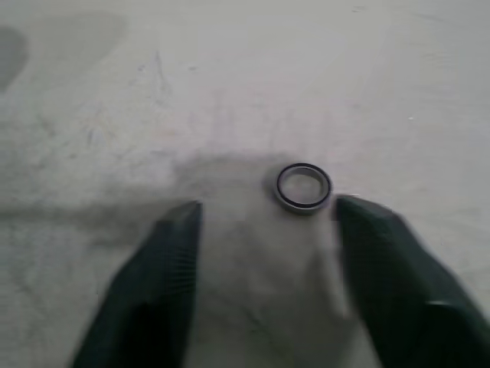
The width of the round grey metal puck is 0.8 in.
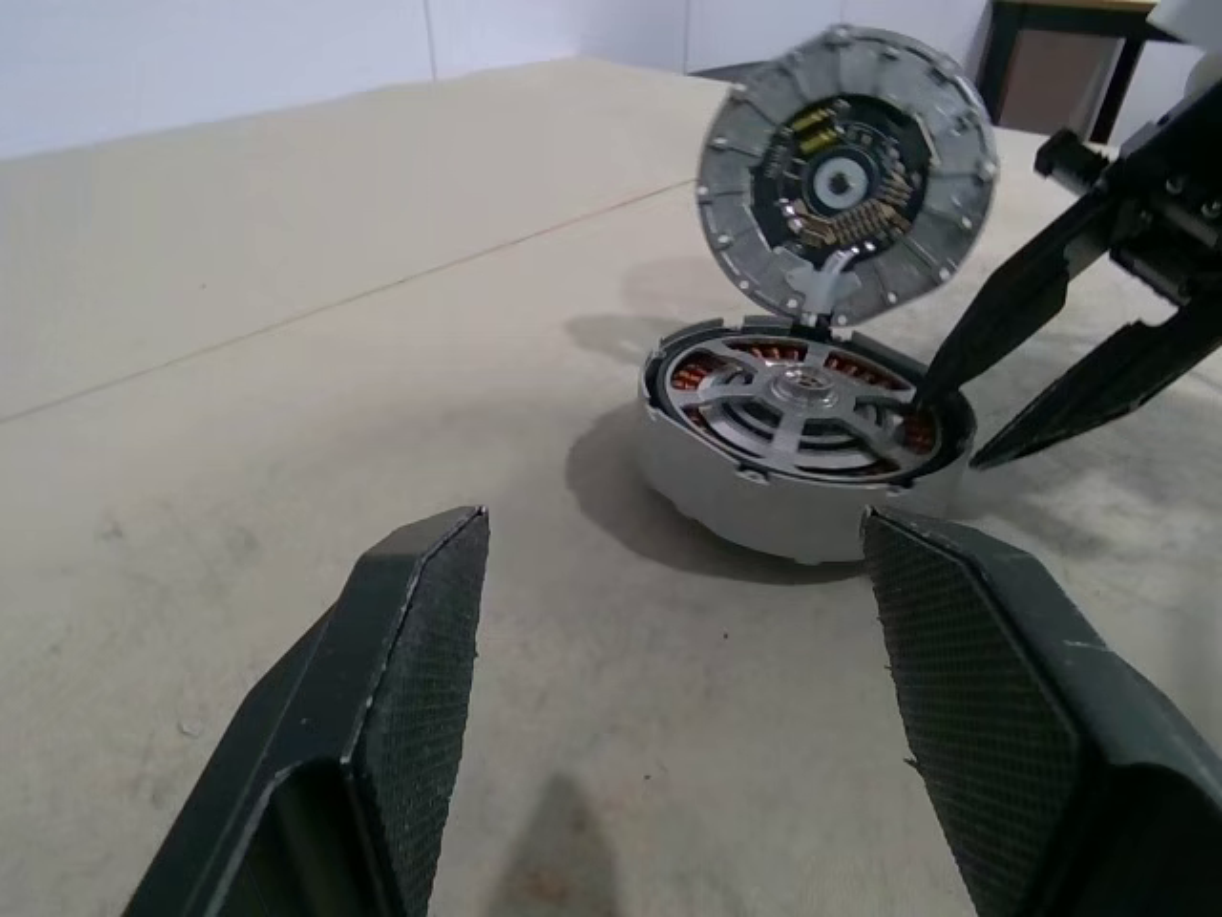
The width of the lid is 3.2 in.
